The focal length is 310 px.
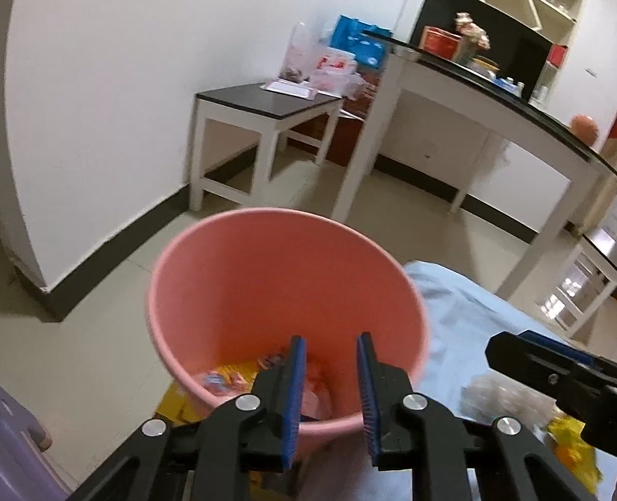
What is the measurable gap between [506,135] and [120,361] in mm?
1097

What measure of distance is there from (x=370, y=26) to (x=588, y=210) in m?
2.97

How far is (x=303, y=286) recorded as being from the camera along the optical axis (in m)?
0.34

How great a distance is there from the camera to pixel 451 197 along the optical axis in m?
1.87

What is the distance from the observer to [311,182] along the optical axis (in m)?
1.57

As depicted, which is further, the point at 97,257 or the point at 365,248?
the point at 97,257

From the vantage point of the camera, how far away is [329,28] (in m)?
1.49

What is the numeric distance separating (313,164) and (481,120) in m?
1.20

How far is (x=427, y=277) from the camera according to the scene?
327 millimetres

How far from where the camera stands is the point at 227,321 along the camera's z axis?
0.33 metres

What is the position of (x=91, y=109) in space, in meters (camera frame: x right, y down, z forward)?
(-0.492, -0.318, 0.520)

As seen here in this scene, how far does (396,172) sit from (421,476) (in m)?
2.01

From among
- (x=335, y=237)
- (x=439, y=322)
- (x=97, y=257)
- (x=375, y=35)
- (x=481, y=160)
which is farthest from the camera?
(x=481, y=160)

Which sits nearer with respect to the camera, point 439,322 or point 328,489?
point 328,489

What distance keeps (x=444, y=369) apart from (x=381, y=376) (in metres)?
0.20

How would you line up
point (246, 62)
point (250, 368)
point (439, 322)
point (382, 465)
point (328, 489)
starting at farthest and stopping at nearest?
point (246, 62) → point (250, 368) → point (439, 322) → point (328, 489) → point (382, 465)

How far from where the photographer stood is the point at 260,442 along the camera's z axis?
69mm

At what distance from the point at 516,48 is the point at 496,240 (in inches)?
46.36

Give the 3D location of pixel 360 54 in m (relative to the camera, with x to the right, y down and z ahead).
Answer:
(0.275, -1.137, 1.523)

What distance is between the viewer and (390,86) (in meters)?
0.66

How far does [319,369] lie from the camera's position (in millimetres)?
355

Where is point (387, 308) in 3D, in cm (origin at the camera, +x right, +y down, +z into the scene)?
(7.4, 5.4, 28.3)

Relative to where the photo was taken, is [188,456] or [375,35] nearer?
[188,456]
